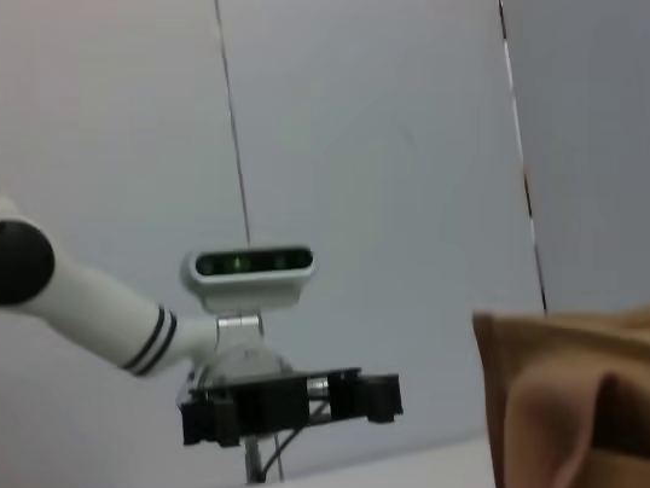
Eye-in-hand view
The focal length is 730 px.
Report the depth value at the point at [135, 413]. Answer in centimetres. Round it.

Around 90 centimeters.

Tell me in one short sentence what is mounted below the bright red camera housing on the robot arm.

The camera housing is white rather than red, and a black gripper is below it.

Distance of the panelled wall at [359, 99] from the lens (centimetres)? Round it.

It's 100 centimeters away.

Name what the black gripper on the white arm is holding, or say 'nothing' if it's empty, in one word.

Nothing

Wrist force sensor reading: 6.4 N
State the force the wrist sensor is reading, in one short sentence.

The wrist force sensor reads 6.4 N.

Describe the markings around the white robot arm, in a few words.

Two thin black bands

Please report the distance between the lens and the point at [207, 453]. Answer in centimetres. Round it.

About 92 centimeters.

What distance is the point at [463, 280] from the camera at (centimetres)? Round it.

It's about 103 centimeters away.

